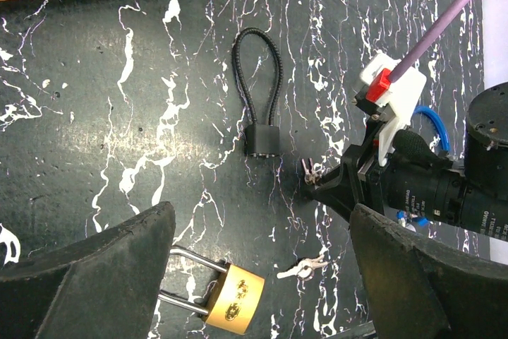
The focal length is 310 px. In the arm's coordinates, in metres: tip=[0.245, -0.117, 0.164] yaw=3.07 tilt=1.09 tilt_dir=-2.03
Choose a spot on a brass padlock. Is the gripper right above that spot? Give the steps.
Brass padlock: pixel (228, 311)
Where the gripper would land: (164, 203)
Error right in the picture ~ 0.059 m
Error up in the picture ~ -0.100 m
Picture right, in the arm's axes = (cos(yaw), sin(yaw)) = (cos(3.07), sin(3.07)) = (-0.997, 0.072)
Picture up, in the arm's axes = (-sin(yaw), cos(yaw)) = (-0.072, -0.997)
Move = error right * picture right + error up * picture up = 0.059 * (-0.997, 0.072) + (-0.100) * (-0.072, -0.997) = (-0.052, 0.104) m
Goal = tip + move = (0.245, -0.117) + (-0.052, 0.104) = (0.193, -0.013) m
Length of the move = sqrt((-0.052)**2 + 0.104**2) = 0.116 m
Lined up (within 0.02 m)? 0.116 >= 0.02, so no
